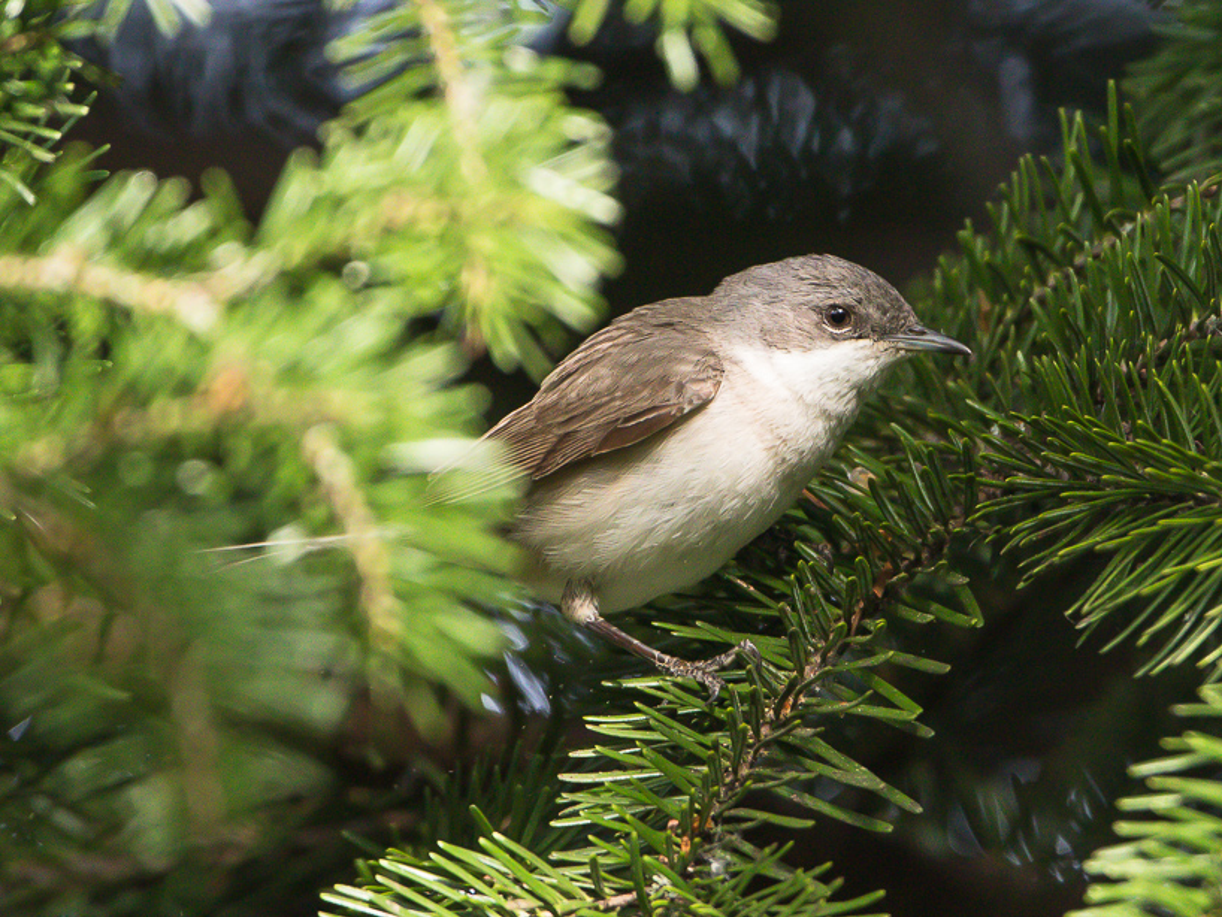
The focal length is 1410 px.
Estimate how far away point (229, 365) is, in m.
0.088
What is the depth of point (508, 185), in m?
0.092
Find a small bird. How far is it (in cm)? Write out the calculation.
Pixel: (695, 435)
Opposite edges: (525, 577), (879, 278)
Size in the image = √((879 − 525)² + (577 − 278)²) = 463 px
Real size ≈ 5.7 cm
Distance from the camera = focal length × real size ÷ size in the image = 1410 × 5.7 ÷ 463 = 17.4 cm
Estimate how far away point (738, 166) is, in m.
0.189
